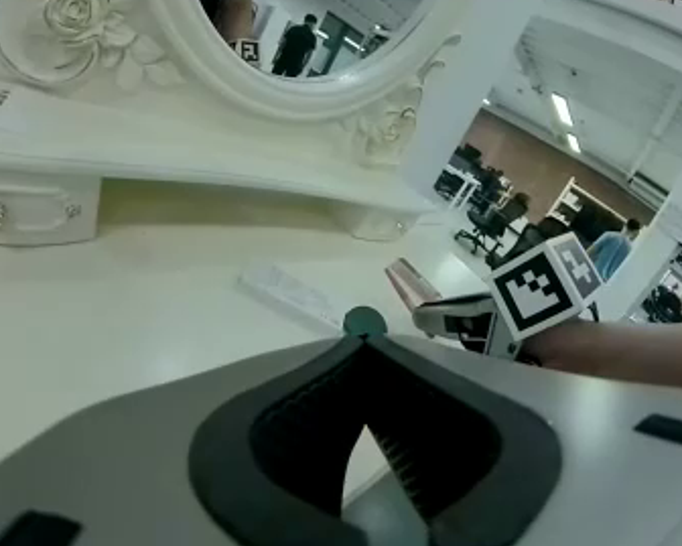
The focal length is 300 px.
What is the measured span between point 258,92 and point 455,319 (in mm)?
363

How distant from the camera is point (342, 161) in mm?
534

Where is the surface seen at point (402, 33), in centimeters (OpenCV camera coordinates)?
(11.0, -42.0, 42.7)

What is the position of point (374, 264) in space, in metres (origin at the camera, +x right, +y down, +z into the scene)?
(0.055, -0.012, 0.504)

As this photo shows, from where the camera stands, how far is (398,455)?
10.2cm

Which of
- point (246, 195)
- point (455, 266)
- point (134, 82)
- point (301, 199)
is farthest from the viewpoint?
point (455, 266)

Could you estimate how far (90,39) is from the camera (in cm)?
19.9

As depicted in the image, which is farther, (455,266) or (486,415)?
(455,266)

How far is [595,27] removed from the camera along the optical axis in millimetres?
1460

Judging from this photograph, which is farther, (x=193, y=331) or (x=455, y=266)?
(x=455, y=266)

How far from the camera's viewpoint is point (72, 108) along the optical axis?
232 mm

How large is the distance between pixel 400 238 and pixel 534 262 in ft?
1.333

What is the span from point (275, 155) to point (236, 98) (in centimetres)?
10.5

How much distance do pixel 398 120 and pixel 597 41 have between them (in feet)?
8.959

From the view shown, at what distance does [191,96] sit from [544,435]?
41.8cm

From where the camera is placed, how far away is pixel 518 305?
9.74 inches

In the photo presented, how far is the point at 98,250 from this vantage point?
0.258 meters

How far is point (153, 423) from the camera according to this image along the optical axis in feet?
0.214

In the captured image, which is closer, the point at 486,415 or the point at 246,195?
the point at 486,415

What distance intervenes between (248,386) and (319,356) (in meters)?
0.025

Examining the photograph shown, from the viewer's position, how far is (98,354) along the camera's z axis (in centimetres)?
20.2

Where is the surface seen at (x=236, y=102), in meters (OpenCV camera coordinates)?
(-0.138, -0.211, 0.339)

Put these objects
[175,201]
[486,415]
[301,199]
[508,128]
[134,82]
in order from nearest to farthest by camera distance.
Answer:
[486,415], [134,82], [175,201], [301,199], [508,128]
